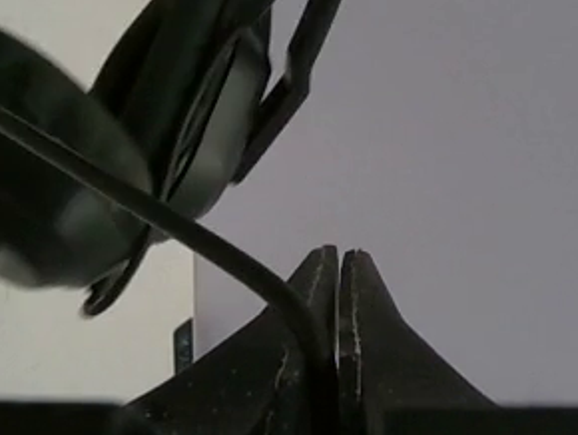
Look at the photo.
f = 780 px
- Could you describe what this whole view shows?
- Two dark, worn gripper fingers point up from the bottom of the view, with their tips close together. A large, blurry dark object with rounded parts fills the upper left, and a thin dark strand curves down towards the fingers. Behind them is a plain grey surface, with a paler cream area on the left.
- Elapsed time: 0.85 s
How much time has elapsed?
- 0.85 seconds
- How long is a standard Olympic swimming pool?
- A standard Olympic swimming pool is 50 metres long.
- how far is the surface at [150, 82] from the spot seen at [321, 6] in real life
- 6.0 cm.
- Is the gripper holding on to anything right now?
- A thin dark cable or stem-like strand runs down to the closed jaws and seems to be touching or held by them.
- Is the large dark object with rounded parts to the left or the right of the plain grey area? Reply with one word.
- Left
